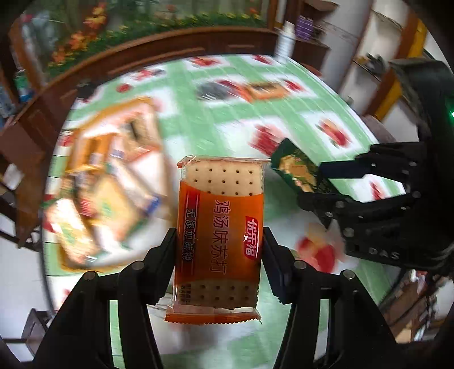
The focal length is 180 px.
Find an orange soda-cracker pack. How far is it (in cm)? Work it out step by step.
Location: (221, 191)
Endpoints: (177, 238), (261, 243)
Apparent span = sqrt((261 - 177)^2 + (243 - 238)^2) = 84 px
Actual span ≈ 5.0 cm
Depth = focal length * actual span / apparent span = 180 * 5.0 / 84 = 10.7 cm
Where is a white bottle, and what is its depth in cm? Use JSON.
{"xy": [281, 53], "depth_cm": 45.0}
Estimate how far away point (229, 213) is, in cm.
10.3
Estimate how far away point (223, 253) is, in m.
0.097
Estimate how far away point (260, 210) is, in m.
0.103
